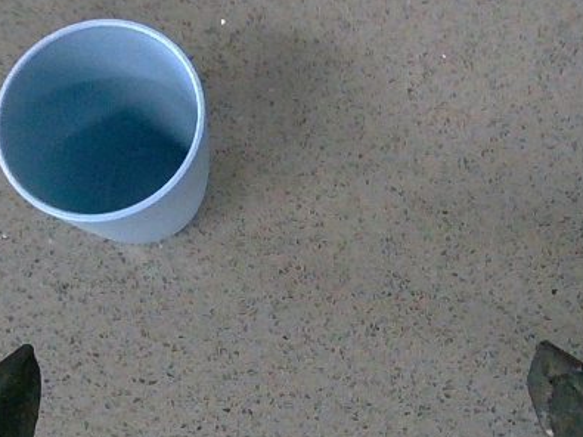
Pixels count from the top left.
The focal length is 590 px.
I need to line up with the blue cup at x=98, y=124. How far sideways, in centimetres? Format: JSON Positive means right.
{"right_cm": -6.5}

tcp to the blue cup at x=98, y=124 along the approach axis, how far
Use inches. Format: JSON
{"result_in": 7.4}

